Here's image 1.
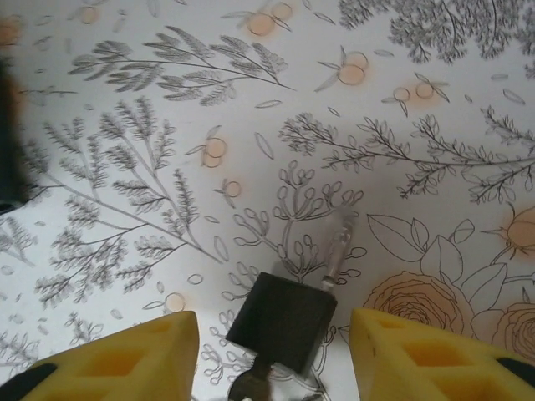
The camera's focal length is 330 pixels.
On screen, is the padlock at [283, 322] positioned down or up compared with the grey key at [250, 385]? up
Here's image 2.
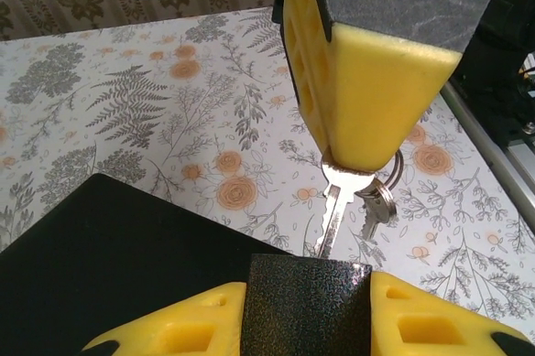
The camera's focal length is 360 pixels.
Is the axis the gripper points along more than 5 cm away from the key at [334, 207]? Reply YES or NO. NO
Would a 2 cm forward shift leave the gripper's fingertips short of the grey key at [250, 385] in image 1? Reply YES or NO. NO
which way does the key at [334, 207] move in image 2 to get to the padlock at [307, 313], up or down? down
